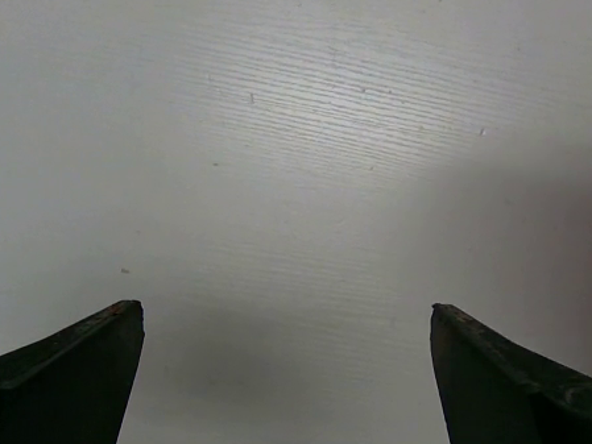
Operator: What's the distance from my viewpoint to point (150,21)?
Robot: Its depth is about 14.4 inches.
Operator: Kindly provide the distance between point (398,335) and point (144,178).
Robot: approx 8.6 inches
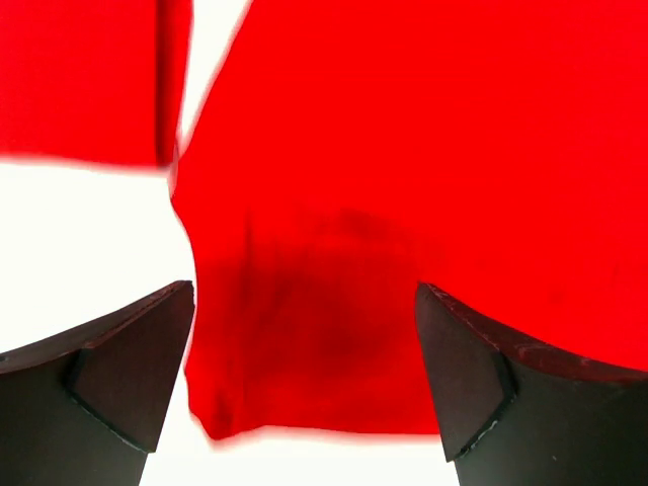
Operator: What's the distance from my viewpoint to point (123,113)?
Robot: Its depth is about 9.1 inches.
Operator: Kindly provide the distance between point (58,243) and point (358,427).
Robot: approx 9.4 inches
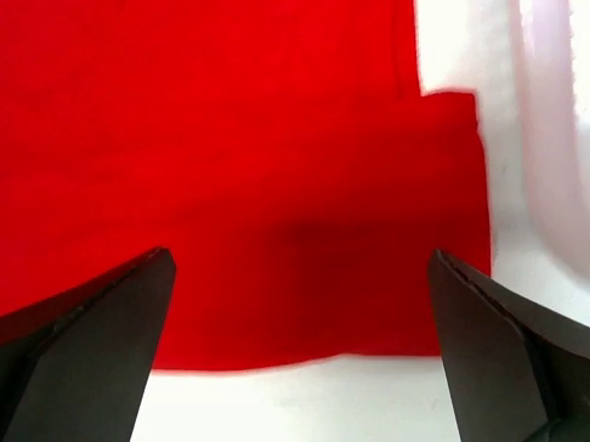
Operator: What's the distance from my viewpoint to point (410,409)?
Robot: Its depth is about 9.9 inches.
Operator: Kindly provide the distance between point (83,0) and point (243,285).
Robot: approx 6.2 inches
